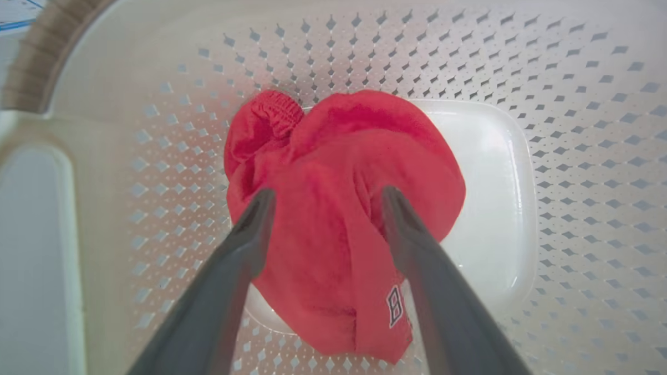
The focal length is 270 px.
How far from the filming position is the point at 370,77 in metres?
0.188

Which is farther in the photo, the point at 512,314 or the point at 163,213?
the point at 512,314

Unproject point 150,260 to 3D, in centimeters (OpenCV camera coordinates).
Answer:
(-9.4, 3.8, 14.0)

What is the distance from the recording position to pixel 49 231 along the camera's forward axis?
9.9 centimetres

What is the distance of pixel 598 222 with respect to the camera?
7.22 inches

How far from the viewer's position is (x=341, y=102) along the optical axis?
0.185 meters

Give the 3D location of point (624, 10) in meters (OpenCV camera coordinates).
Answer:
(0.133, -0.081, 0.113)

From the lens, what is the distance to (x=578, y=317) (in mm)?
189

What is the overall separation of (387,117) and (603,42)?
0.120 meters

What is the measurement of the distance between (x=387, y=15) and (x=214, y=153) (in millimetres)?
139

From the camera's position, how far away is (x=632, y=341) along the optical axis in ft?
0.502

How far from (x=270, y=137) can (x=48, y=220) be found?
0.129m

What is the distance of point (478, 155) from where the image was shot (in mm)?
238

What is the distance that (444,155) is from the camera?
7.44 inches

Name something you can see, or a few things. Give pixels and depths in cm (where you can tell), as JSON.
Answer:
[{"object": "clothes", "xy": [338, 152], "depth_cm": 15.4}, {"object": "basket wall", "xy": [565, 69]}]

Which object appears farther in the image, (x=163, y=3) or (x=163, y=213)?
(x=163, y=213)

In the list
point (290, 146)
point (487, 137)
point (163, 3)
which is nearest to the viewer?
point (163, 3)

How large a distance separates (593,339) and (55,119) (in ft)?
1.020
